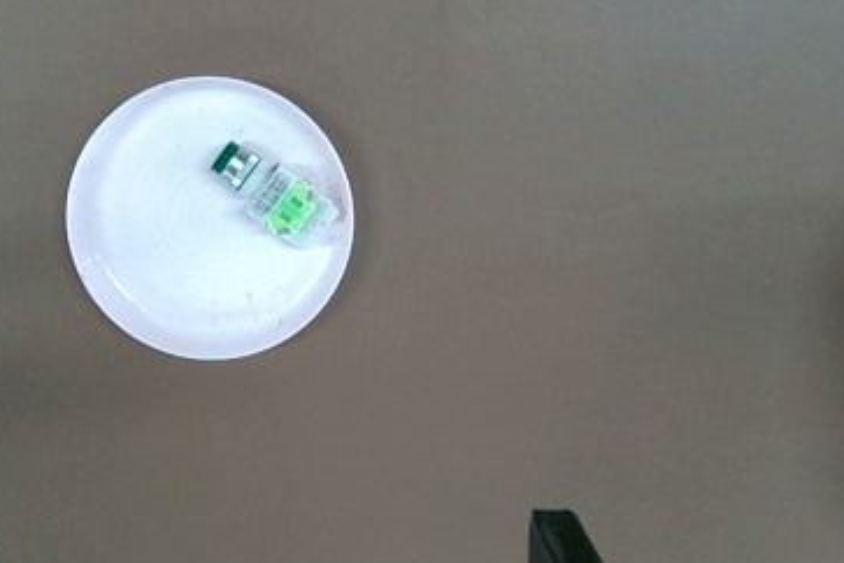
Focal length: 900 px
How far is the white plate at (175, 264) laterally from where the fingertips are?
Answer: left by 8.9 cm
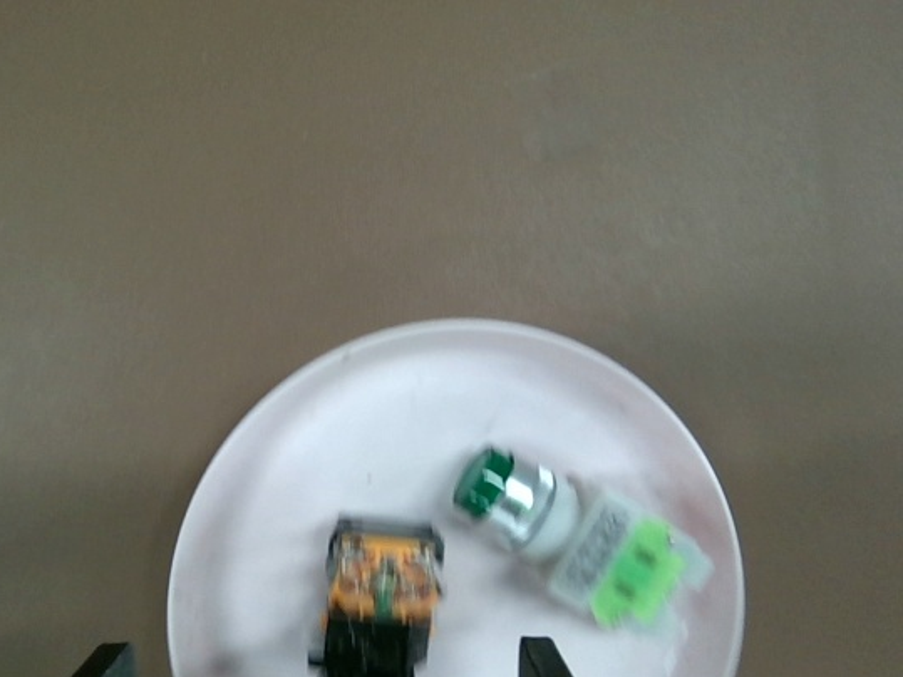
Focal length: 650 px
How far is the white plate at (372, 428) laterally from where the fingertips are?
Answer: right by 1.0 cm
